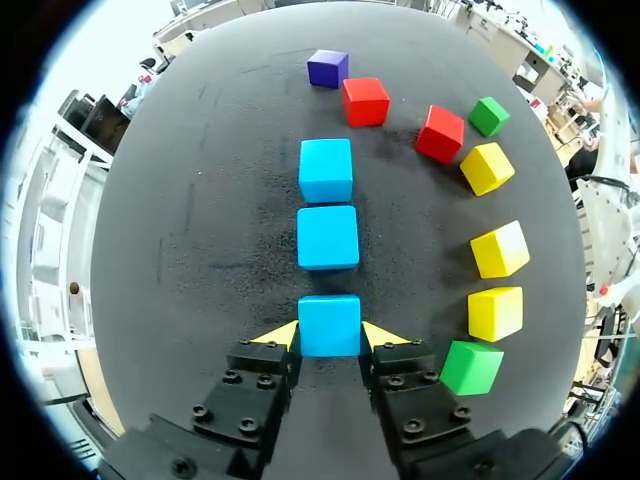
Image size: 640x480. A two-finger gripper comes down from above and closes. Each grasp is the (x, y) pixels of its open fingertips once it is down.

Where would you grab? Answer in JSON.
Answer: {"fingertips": [[286, 246], [372, 243]]}

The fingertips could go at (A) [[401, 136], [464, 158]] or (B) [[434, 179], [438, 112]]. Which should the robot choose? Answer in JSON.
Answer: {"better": "B", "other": "blocked"}

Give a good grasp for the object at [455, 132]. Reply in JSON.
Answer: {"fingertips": [[392, 140], [469, 141]]}

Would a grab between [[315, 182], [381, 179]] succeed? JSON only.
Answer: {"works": false, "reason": "finger_hits_object"}

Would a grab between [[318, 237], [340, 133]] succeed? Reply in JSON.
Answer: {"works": false, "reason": "blocked"}

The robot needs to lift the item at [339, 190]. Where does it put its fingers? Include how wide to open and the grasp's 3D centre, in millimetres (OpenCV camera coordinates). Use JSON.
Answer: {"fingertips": [[289, 180], [365, 177]], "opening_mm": 51, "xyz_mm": [-1, -44, 135]}

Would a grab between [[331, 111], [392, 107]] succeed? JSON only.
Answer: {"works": true}

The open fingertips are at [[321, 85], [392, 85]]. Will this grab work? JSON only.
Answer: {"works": false, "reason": "misses"}

